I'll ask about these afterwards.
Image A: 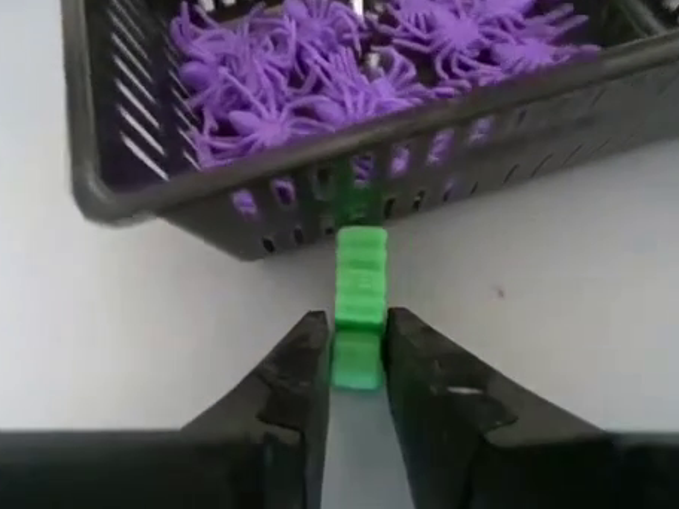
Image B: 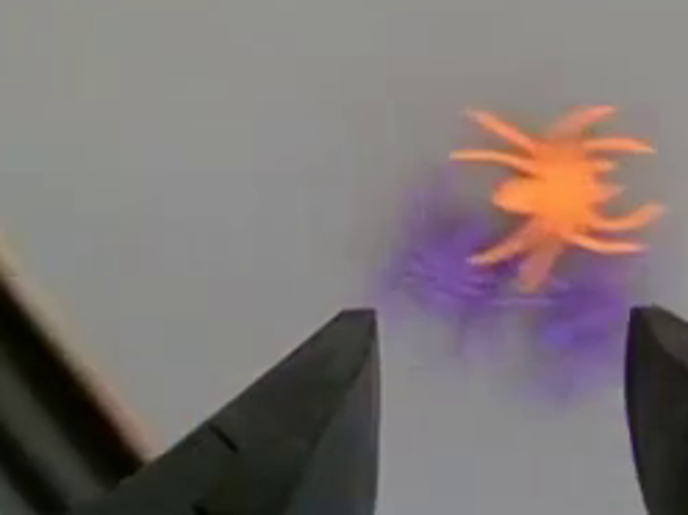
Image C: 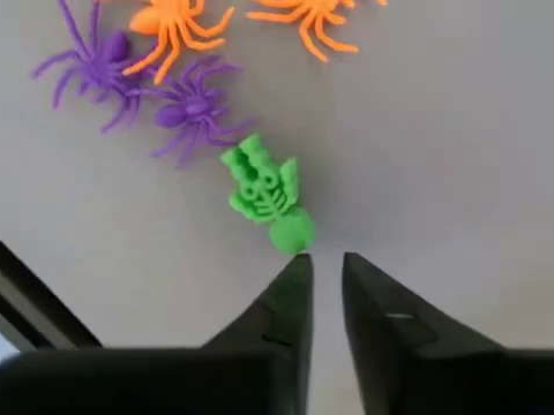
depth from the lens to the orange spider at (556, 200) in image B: 0.167 m.
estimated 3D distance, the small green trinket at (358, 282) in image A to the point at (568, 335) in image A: 0.052 m.
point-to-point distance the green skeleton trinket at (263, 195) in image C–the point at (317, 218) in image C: 0.021 m.
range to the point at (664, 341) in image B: 0.096 m.
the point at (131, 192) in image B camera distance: 0.173 m.
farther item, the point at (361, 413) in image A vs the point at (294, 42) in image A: The point at (294, 42) in image A.
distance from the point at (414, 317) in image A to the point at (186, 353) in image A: 0.055 m.
